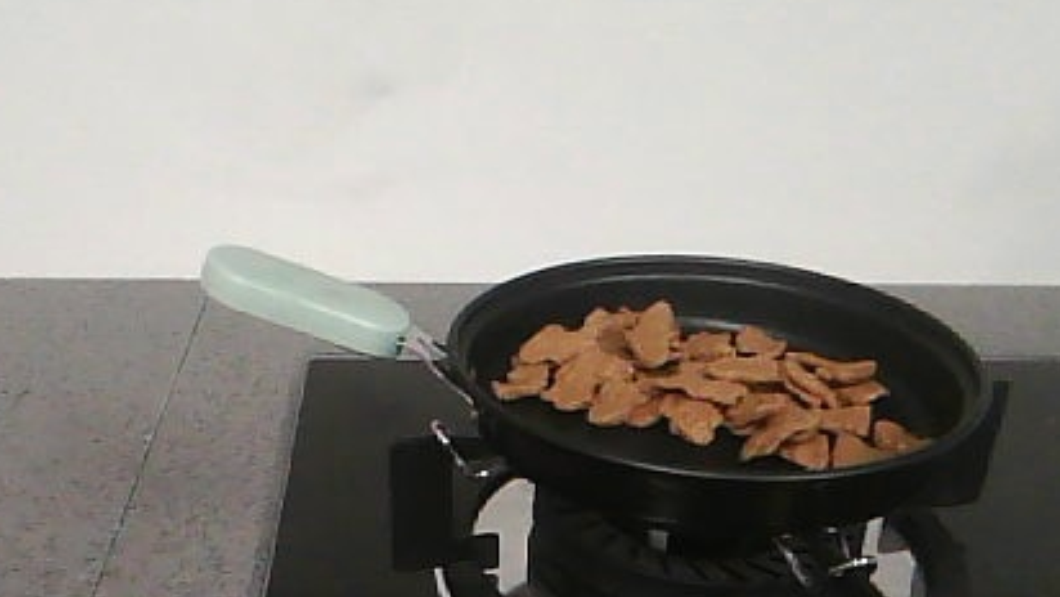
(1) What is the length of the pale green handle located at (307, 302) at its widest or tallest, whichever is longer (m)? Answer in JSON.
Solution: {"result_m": 0.06}
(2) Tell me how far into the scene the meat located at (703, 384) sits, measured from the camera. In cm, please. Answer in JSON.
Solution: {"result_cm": 41}
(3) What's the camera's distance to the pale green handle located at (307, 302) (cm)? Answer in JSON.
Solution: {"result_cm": 37}
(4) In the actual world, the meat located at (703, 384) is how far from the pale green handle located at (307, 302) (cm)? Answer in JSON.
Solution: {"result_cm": 13}
